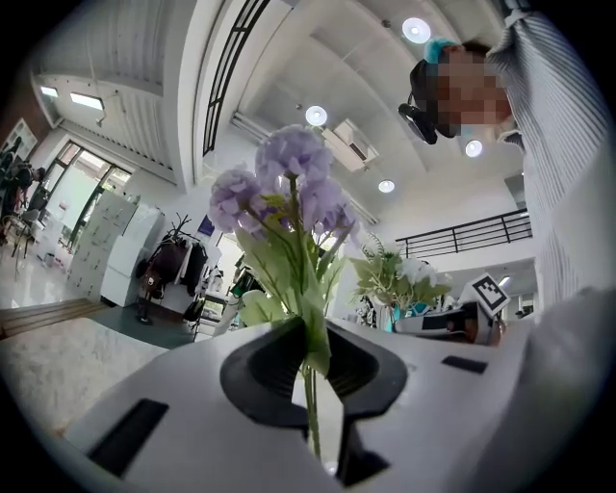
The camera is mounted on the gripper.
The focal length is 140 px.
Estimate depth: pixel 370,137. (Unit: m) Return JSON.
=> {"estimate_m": 3.92}
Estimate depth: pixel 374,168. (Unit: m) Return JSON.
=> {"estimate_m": 4.85}
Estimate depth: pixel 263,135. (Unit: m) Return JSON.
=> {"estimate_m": 3.47}
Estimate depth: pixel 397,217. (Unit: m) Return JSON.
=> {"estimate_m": 5.10}
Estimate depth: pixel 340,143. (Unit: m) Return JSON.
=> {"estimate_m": 3.69}
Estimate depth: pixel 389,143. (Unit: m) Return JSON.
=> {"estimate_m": 3.93}
